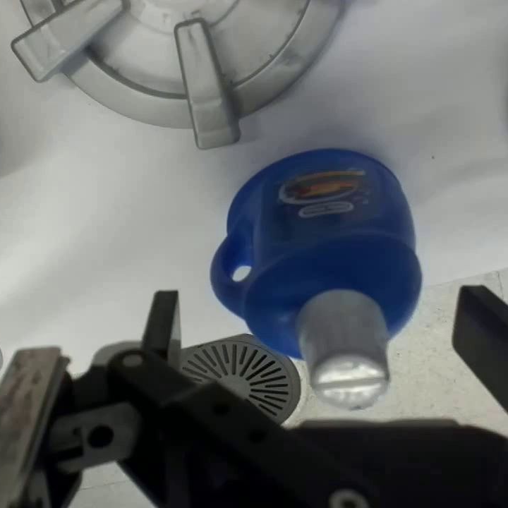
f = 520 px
- longest extent of the pale cap: 3.1 cm
- width of the pale cap: 2.2 cm
- measured depth of the pale cap: 12.2 cm
